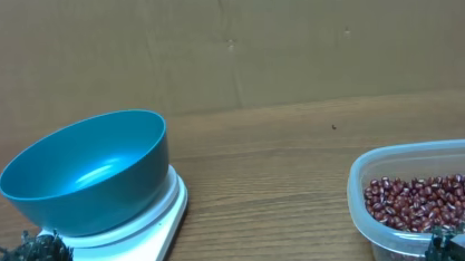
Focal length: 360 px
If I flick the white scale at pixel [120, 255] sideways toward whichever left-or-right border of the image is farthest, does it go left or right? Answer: right
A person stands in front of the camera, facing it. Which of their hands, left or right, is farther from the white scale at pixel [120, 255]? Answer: left
